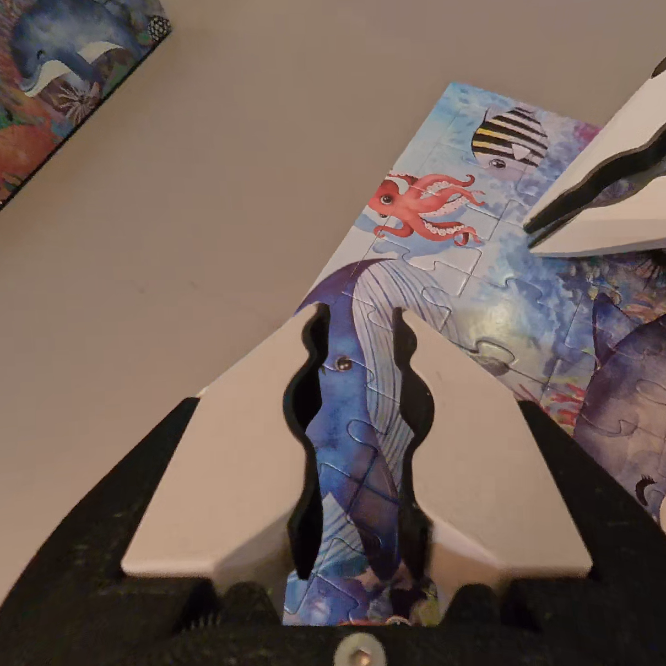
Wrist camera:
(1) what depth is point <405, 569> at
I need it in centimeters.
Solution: It's about 14 cm away.
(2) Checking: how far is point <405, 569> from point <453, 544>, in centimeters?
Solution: 9 cm
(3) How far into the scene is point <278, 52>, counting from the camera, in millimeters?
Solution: 279 mm or so.
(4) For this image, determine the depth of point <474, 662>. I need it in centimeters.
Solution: That's 5 cm.
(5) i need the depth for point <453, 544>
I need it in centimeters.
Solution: I'd estimate 6 cm.
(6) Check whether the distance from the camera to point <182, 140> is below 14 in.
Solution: Yes
